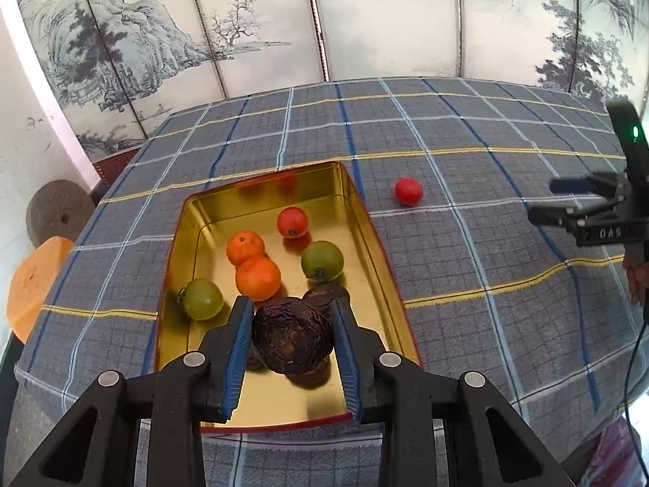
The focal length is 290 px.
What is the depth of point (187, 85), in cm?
112.4
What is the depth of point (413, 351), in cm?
15.3
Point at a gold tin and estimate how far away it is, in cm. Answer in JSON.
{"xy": [195, 235], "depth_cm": 30.9}
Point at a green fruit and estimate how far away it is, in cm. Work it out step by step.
Pixel: (202, 299)
Edges: (188, 283), (214, 317)
Size in the image = sqrt((214 - 188)^2 + (317 - 283)^2) = 43 px
Physical size ≈ 3.6 cm
Distance from the camera = focal length * physical size / size in the image = 290 * 3.6 / 43 = 24.3 cm
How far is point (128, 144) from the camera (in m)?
1.36
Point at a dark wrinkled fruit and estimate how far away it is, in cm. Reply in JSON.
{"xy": [292, 341], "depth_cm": 10.6}
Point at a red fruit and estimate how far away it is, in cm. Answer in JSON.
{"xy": [293, 221], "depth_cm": 27.9}
